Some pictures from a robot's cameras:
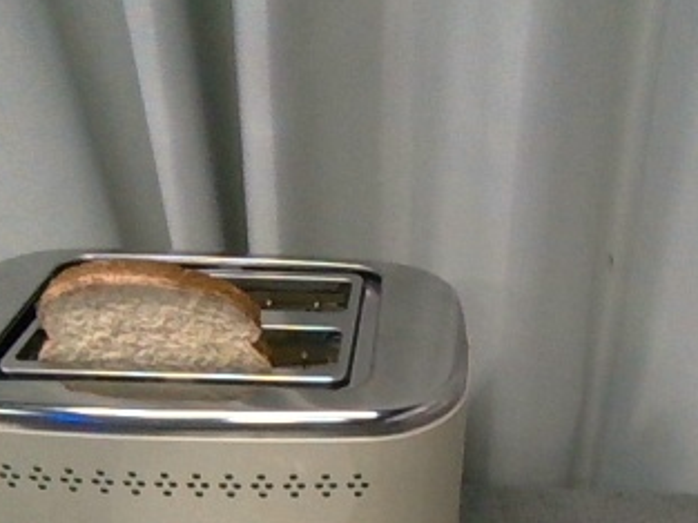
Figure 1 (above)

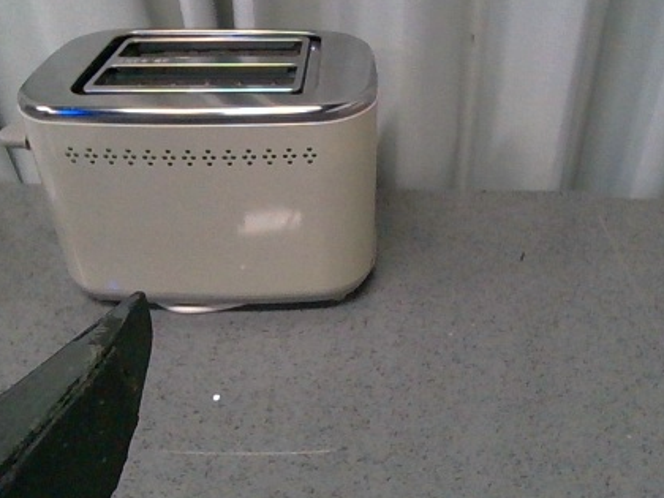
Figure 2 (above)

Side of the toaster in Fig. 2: left.
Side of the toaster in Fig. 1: left.
